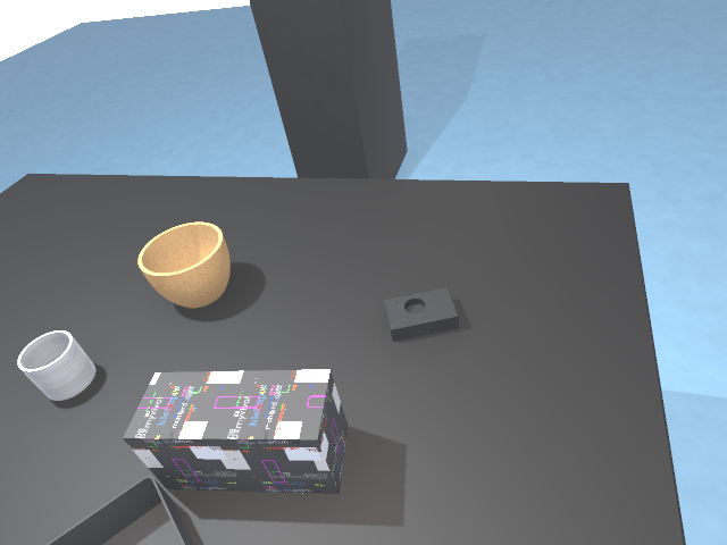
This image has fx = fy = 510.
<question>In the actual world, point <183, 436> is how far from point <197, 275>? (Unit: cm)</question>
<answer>about 21.1 centimeters</answer>
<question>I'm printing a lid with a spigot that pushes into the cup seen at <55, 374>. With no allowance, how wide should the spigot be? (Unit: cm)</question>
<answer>about 4.5 centimeters</answer>
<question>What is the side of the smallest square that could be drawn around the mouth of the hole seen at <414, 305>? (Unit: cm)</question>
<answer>about 2.1 centimeters</answer>
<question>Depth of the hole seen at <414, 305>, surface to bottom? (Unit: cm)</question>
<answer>about 0.8 centimeters</answer>
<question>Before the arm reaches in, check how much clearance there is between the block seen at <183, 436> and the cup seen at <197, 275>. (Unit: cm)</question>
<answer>about 13.9 centimeters</answer>
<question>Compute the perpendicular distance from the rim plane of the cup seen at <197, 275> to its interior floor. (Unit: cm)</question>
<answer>about 6.2 centimeters</answer>
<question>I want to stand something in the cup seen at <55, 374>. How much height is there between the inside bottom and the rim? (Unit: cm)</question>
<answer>about 4.2 centimeters</answer>
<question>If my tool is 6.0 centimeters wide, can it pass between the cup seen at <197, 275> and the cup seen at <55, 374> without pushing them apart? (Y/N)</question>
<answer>Y</answer>
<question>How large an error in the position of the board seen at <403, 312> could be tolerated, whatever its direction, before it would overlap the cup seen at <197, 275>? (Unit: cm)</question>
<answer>about 18.0 centimeters</answer>
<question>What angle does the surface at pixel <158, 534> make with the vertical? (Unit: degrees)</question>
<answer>about 90°</answer>
